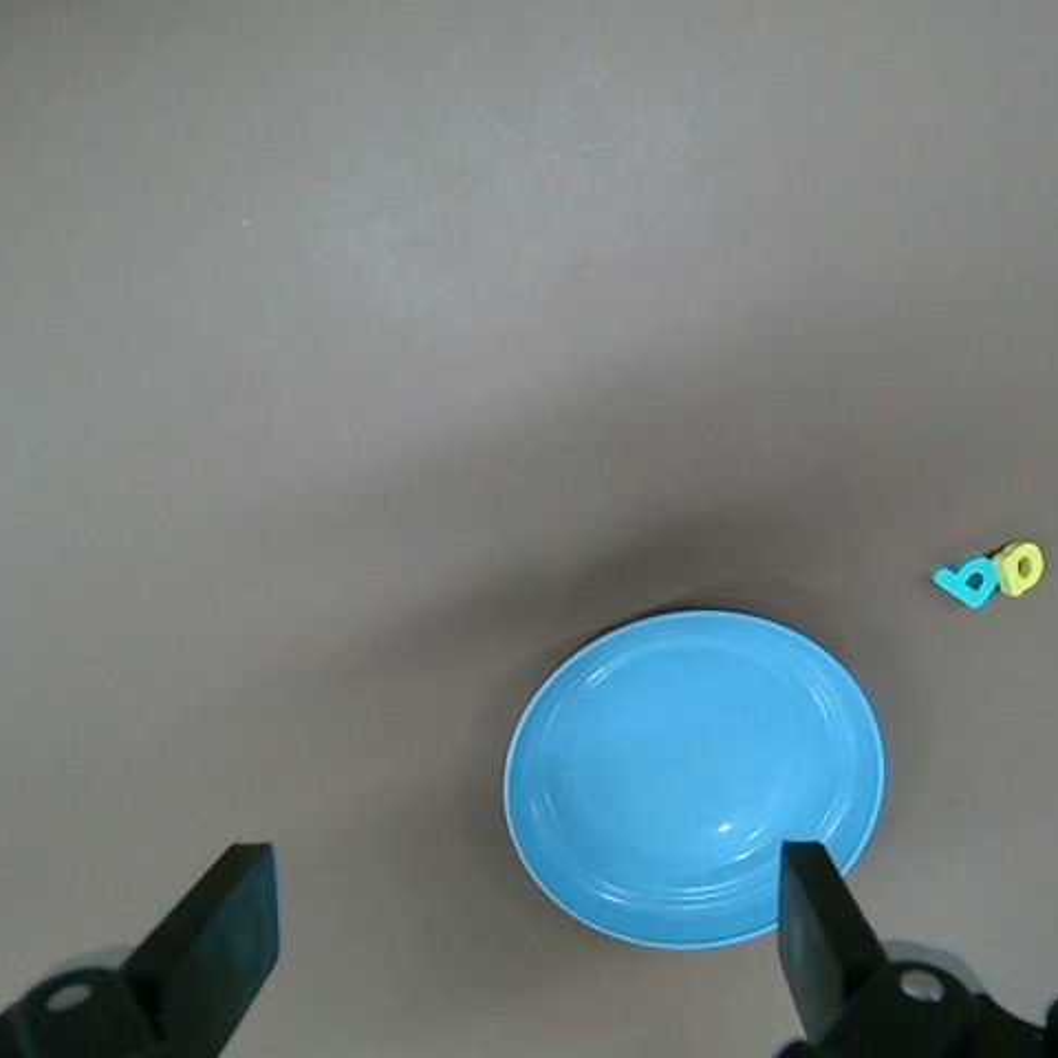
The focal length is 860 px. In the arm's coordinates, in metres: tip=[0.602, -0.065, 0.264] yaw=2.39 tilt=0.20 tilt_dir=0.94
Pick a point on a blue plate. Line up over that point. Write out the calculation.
Blue plate: at (693, 774)
Where the gripper would land: (548, 508)
Error right in the picture ~ 0.073 m
Error up in the picture ~ -0.149 m
Picture right, in the arm's axes = (cos(yaw), sin(yaw)) = (cos(2.39), sin(2.39)) = (-0.731, 0.683)
Picture up, in the arm's axes = (-sin(yaw), cos(yaw)) = (-0.683, -0.731)
Move = error right * picture right + error up * picture up = 0.073 * (-0.731, 0.683) + (-0.149) * (-0.683, -0.731) = (0.048, 0.159) m
New position = tip + move = (0.602, -0.065) + (0.048, 0.159) = (0.650, 0.094) m
Length of the move = sqrt(0.048**2 + 0.159**2) = 0.166 m
Lined up already (within 0.02 m)? 0.166 >= 0.02, so no
